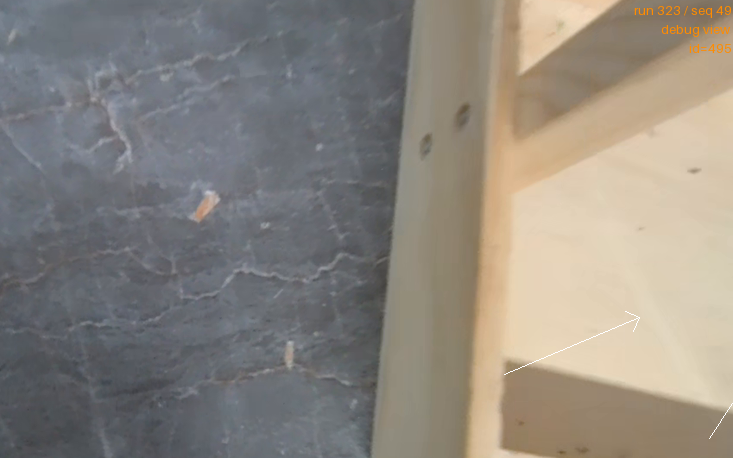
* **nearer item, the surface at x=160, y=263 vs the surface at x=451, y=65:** The surface at x=160, y=263.
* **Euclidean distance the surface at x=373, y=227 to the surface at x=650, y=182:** 97 mm.
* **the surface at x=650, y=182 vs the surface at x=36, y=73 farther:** The surface at x=650, y=182.
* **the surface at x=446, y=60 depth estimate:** 159 mm.
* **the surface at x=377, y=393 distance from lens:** 145 mm.
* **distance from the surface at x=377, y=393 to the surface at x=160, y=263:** 62 mm.
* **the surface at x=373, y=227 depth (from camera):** 158 mm.
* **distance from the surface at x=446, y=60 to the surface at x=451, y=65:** 3 mm.
